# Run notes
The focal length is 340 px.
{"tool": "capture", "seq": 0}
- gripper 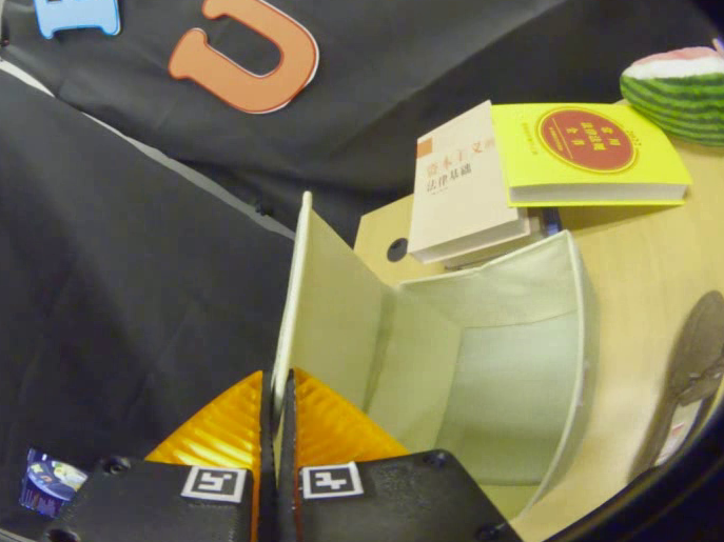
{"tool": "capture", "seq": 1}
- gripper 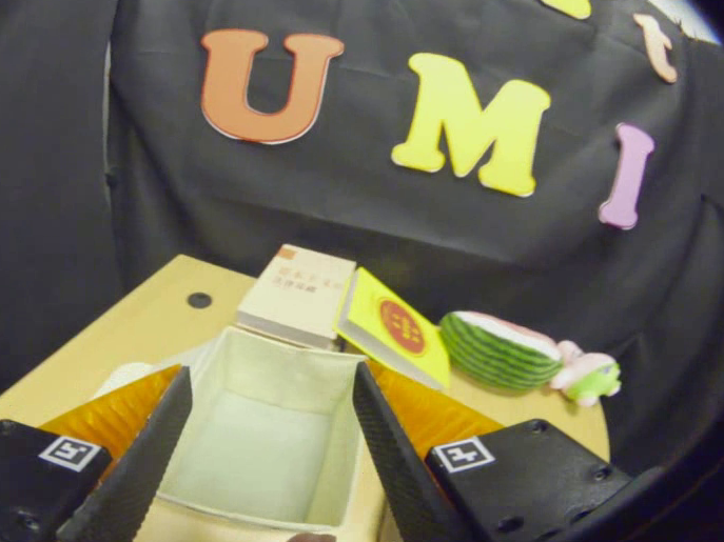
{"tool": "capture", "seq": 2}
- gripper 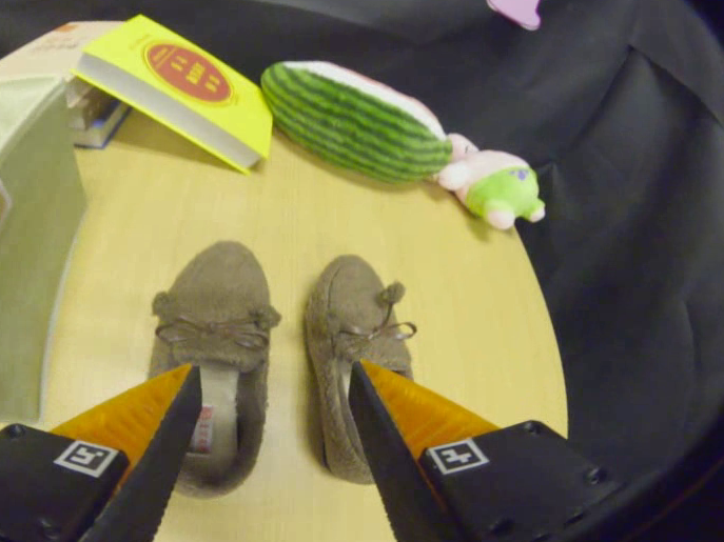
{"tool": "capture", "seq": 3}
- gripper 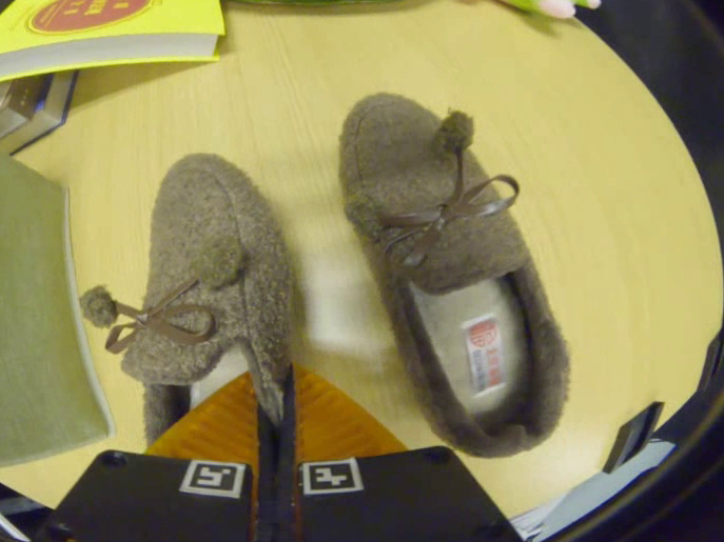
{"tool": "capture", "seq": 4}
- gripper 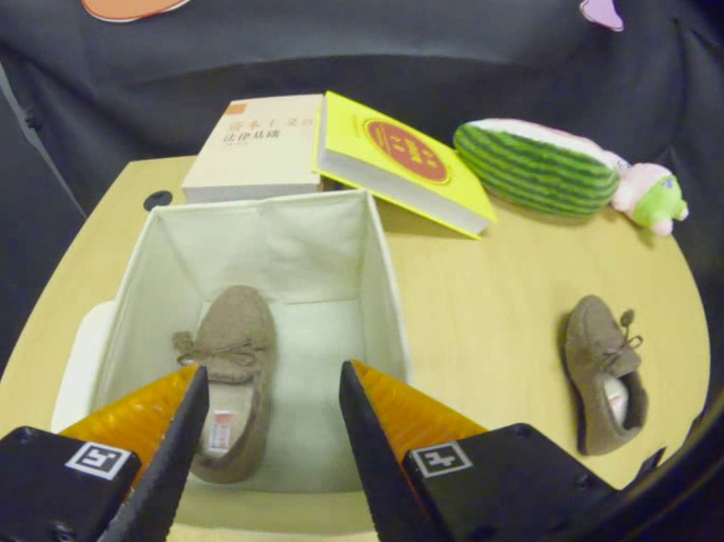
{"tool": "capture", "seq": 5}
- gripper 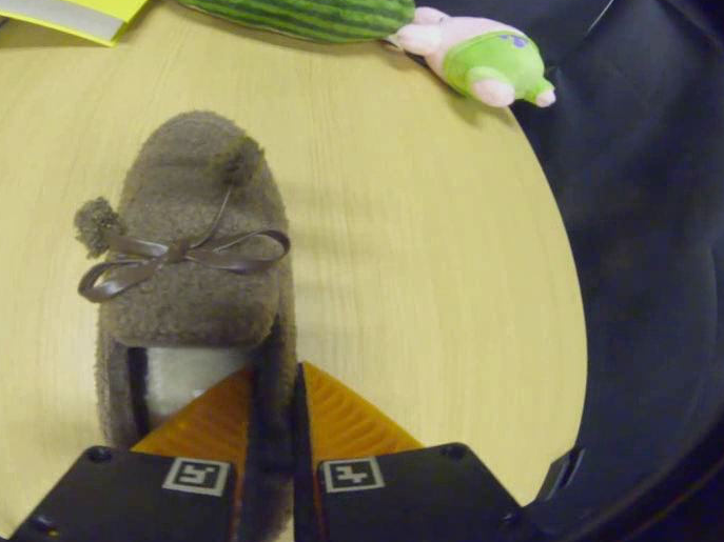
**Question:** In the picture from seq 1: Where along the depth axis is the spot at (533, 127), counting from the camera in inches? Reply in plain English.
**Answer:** I'd estimate 27.3 inches.

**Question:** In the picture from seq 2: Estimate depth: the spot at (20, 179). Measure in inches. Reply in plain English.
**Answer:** Looks like 4.8 inches.

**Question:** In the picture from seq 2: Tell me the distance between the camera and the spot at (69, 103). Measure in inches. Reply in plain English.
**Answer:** Somewhere near 8.5 inches.

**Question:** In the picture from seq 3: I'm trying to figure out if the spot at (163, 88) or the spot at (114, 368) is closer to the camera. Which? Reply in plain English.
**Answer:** The spot at (114, 368) is closest.

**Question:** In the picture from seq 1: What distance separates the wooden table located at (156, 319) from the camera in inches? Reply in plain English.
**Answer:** About 23.3 inches.

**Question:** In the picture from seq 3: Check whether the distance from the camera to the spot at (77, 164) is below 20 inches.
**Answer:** Yes

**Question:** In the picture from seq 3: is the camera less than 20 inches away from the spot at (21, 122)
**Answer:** Yes

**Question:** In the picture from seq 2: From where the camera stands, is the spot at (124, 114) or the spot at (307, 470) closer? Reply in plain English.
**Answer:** The spot at (307, 470), it seems.

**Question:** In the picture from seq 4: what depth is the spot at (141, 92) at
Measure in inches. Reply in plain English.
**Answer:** It's about 19.6 inches away.

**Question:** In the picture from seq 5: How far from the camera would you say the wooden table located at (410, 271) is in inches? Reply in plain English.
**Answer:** It's roughly 9.4 inches from the lens.

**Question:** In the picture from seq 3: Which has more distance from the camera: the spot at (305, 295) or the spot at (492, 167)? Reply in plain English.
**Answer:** The spot at (492, 167) is further away.

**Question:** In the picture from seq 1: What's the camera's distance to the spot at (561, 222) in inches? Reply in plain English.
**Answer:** It's about 31.0 inches away.

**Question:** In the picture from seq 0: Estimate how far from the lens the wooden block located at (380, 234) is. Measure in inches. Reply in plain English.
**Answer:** 31.4 inches.

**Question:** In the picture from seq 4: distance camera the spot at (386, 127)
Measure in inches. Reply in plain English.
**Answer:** It's 17.6 inches away.

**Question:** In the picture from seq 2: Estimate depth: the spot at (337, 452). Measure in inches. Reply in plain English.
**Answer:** 8.3 inches or so.

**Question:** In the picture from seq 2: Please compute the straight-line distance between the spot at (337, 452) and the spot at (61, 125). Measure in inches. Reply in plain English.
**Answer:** Around 14.1 inches.

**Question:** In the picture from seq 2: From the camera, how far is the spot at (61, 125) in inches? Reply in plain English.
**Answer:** Maybe 6.3 inches.

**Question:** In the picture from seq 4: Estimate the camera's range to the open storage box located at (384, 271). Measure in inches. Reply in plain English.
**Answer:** It's roughly 9.1 inches from the lens.

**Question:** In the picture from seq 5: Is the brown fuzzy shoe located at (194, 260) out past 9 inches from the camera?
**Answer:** No

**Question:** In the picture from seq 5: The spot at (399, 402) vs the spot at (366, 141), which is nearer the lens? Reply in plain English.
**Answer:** Going with the spot at (399, 402).

